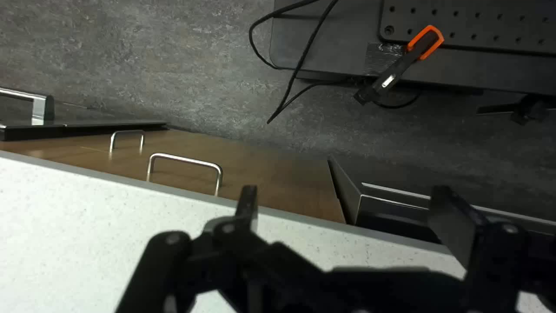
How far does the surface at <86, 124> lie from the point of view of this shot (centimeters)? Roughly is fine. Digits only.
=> 70
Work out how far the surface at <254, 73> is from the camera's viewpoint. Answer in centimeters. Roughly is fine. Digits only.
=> 118
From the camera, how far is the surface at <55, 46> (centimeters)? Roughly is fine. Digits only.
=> 126
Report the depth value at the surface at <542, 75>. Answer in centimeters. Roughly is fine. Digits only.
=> 39
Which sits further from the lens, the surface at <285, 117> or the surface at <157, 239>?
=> surface at <285, 117>
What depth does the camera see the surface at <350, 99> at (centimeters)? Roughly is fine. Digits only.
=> 115
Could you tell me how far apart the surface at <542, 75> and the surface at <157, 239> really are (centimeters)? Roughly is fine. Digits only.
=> 48
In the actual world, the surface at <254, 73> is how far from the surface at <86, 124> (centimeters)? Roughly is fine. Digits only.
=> 64
